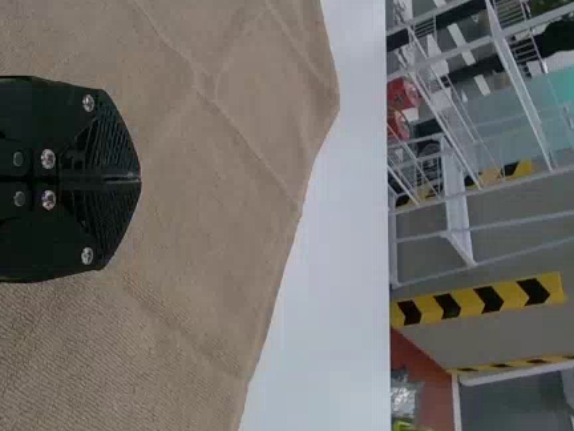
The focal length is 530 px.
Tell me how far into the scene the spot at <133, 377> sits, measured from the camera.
Approximately 33 centimeters
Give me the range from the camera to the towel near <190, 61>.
Approximately 44 centimeters
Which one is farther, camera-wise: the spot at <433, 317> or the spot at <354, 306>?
The spot at <433, 317>
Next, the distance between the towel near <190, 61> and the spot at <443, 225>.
Approximately 224 centimeters
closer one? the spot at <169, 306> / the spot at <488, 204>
The spot at <169, 306>
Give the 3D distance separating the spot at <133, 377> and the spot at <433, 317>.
Approximately 224 centimeters
